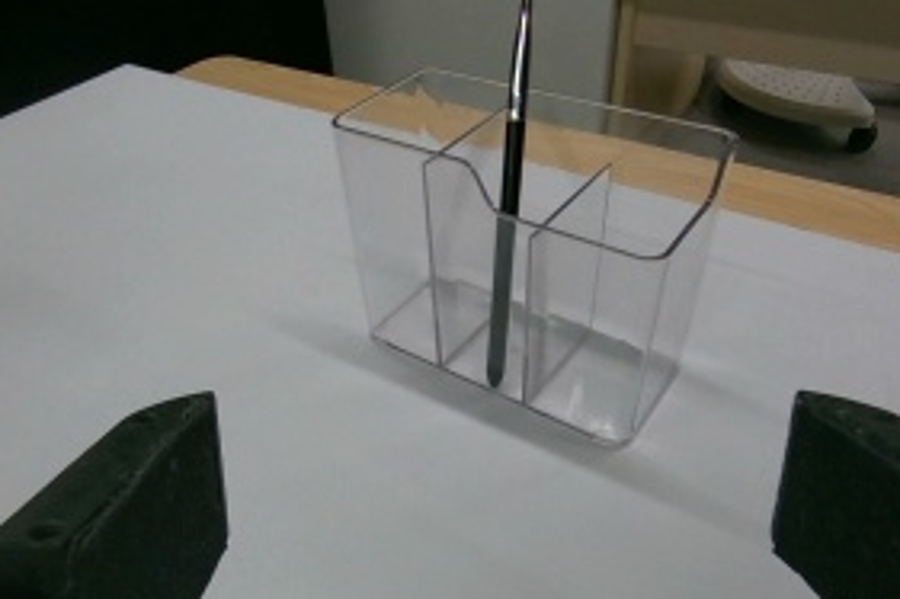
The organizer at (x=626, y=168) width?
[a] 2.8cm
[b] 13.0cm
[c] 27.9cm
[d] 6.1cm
b
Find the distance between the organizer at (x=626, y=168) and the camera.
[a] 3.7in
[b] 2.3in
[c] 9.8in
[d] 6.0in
c
